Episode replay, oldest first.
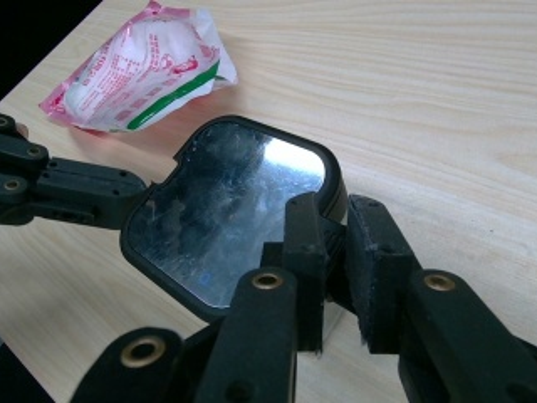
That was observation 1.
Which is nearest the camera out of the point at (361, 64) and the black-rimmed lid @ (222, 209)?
The black-rimmed lid @ (222, 209), I think.
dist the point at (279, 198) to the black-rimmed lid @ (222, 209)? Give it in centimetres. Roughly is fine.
About 2 centimetres, straight-line.
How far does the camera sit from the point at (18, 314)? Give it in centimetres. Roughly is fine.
The depth is 27 centimetres.
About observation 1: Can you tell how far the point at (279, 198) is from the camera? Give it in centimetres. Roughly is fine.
It's roughly 11 centimetres from the lens.
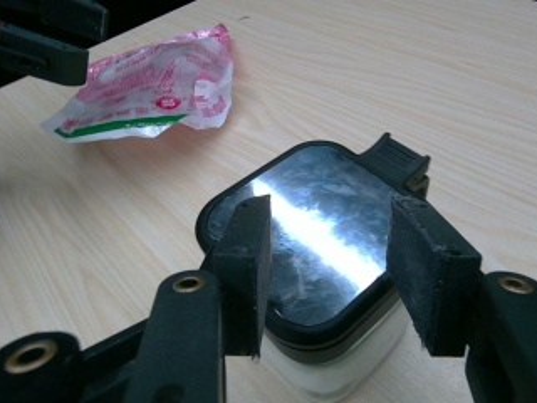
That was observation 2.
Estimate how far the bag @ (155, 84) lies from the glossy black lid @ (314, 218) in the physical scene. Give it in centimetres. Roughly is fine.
26 centimetres
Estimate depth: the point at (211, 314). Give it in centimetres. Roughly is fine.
It's roughly 6 centimetres from the lens.
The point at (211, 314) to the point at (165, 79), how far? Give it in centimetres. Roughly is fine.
~30 centimetres
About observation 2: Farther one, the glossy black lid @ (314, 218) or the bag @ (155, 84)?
The bag is the more distant one.
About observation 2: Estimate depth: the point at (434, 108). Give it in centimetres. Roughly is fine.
Roughly 30 centimetres.
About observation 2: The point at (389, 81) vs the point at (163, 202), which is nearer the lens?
The nearer one is the point at (163, 202).
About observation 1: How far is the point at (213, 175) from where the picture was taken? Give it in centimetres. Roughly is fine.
Approximately 13 centimetres.
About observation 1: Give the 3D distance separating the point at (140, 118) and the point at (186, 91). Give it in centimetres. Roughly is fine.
Roughly 3 centimetres in a straight line.
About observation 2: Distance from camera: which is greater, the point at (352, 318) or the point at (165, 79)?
The point at (165, 79).
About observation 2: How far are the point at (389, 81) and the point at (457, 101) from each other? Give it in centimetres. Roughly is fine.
Just about 6 centimetres.
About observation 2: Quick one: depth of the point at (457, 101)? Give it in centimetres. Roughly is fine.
Maybe 30 centimetres.
